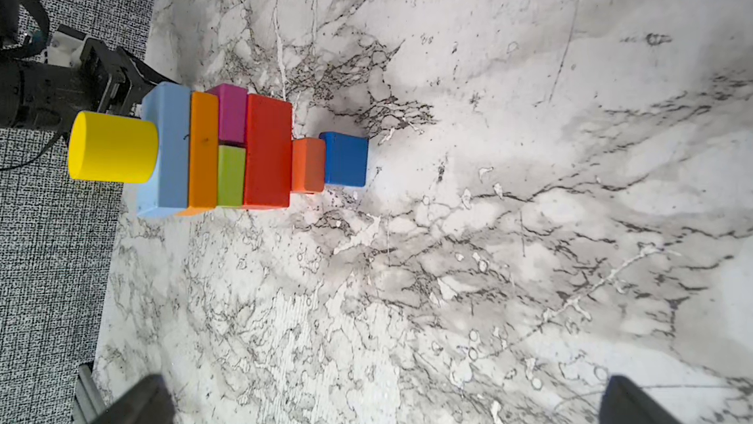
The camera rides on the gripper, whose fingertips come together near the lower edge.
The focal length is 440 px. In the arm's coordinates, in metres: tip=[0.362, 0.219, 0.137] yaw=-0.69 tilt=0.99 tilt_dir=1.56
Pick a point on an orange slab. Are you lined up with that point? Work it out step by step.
Orange slab: at (307, 148)
Where the gripper would land, going straight down: (589, 336)
Offset right in the picture ≈ -0.134 m
Offset up in the picture ≈ 0.089 m
Picture right, in the arm's axes = (cos(yaw), sin(yaw)) = (cos(-0.69), sin(-0.69)) = (0.771, -0.637)
Picture up, in the arm's axes = (-sin(yaw), cos(yaw)) = (0.637, 0.771)
Move = offset right · picture right + offset up · picture up = -0.134 · (0.771, -0.637) + 0.089 · (0.637, 0.771) = (-0.047, 0.154) m
Target = tip + move = (0.362, 0.219) + (-0.047, 0.154) = (0.315, 0.373) m
Distance to move = √((-0.047)² + 0.154²) = 0.161 m
Lined up (within 0.02 m)? 0.161 ≥ 0.02, so no
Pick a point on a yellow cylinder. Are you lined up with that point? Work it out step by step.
Yellow cylinder: at (114, 145)
Where the gripper would land, going straight down: (589, 336)
Offset right in the picture ≈ -0.152 m
Offset up in the picture ≈ 0.077 m
Picture right, in the arm's axes = (cos(yaw), sin(yaw)) = (cos(-0.69), sin(-0.69)) = (0.771, -0.637)
Picture up, in the arm's axes = (-sin(yaw), cos(yaw)) = (0.637, 0.771)
Move = offset right · picture right + offset up · picture up = -0.152 · (0.771, -0.637) + 0.077 · (0.637, 0.771) = (-0.068, 0.156) m
Target = tip + move = (0.362, 0.219) + (-0.068, 0.156) = (0.294, 0.375) m
Distance to move = √((-0.068)² + 0.156²) = 0.170 m
Lined up (within 0.02 m)? 0.170 ≥ 0.02, so no
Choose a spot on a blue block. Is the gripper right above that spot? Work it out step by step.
Blue block: at (166, 104)
Where the gripper would land, going straight down: (589, 336)
Offset right in the picture ≈ -0.152 m
Offset up in the picture ≈ 0.100 m
Picture right, in the arm's axes = (cos(yaw), sin(yaw)) = (cos(-0.69), sin(-0.69)) = (0.771, -0.637)
Picture up, in the arm's axes = (-sin(yaw), cos(yaw)) = (0.637, 0.771)
Move = offset right · picture right + offset up · picture up = -0.152 · (0.771, -0.637) + 0.100 · (0.637, 0.771) = (-0.053, 0.174) m
Target = tip + move = (0.362, 0.219) + (-0.053, 0.174) = (0.309, 0.393) m
Distance to move = √((-0.053)² + 0.174²) = 0.182 m
Lined up (within 0.02 m)? 0.182 ≥ 0.02, so no
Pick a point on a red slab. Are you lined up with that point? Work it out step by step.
Red slab: at (267, 142)
Where the gripper would land, going straight down: (589, 336)
Offset right in the picture ≈ -0.147 m
Offset up in the picture ≈ 0.091 m
Picture right, in the arm's axes = (cos(yaw), sin(yaw)) = (cos(-0.69), sin(-0.69)) = (0.771, -0.637)
Picture up, in the arm's axes = (-sin(yaw), cos(yaw)) = (0.637, 0.771)
Move = offset right · picture right + offset up · picture up = -0.147 · (0.771, -0.637) + 0.091 · (0.637, 0.771) = (-0.055, 0.164) m
Target = tip + move = (0.362, 0.219) + (-0.055, 0.164) = (0.307, 0.383) m
Distance to move = √((-0.055)² + 0.164²) = 0.173 m
Lined up (within 0.02 m)? 0.173 ≥ 0.02, so no
